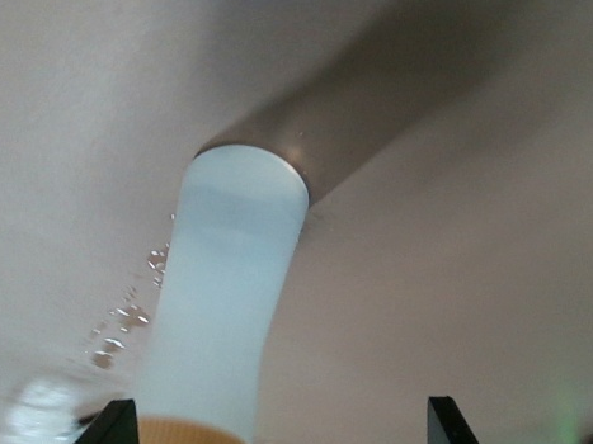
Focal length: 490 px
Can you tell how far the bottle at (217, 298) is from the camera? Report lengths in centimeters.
21.4

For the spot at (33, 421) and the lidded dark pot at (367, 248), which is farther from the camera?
not in frame

